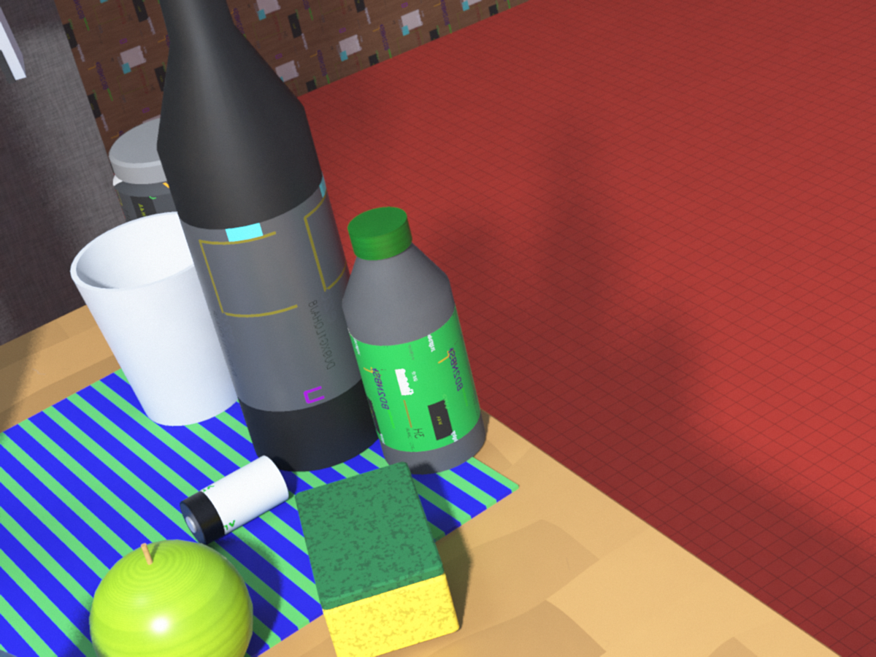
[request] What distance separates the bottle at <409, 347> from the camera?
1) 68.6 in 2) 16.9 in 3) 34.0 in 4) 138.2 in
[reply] 3
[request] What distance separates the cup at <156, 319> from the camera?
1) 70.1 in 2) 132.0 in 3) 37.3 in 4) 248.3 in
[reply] 3
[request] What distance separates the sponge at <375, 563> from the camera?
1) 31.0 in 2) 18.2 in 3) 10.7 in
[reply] 1
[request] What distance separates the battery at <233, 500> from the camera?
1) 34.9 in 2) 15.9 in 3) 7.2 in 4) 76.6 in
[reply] 1
